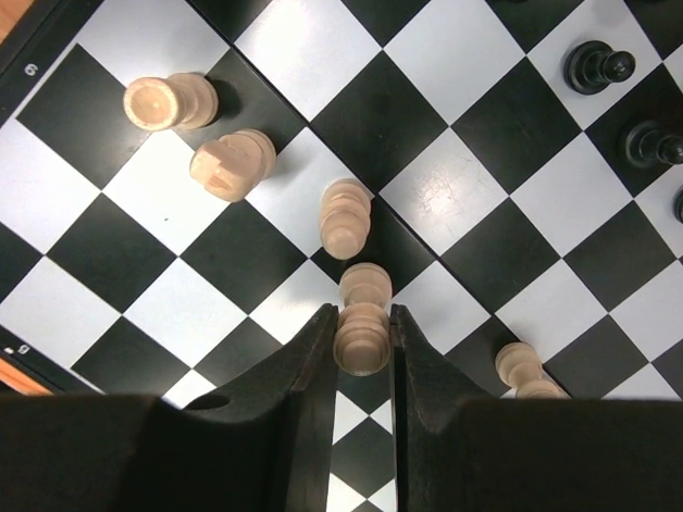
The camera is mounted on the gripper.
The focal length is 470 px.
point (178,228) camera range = 162mm
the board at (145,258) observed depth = 166mm
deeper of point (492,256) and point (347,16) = point (492,256)
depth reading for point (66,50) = 144mm
